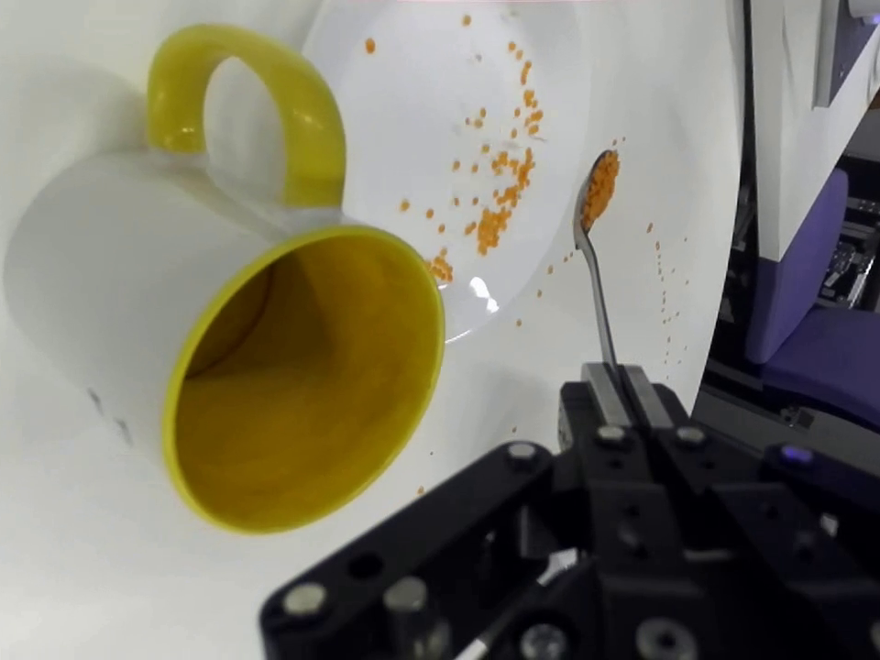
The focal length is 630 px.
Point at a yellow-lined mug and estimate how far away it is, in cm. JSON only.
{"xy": [245, 333], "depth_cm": 22.8}
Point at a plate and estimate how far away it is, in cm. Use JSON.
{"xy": [456, 76], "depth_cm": 27.5}
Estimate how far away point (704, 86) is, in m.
0.477
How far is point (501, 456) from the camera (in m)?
0.118
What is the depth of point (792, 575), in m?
0.083
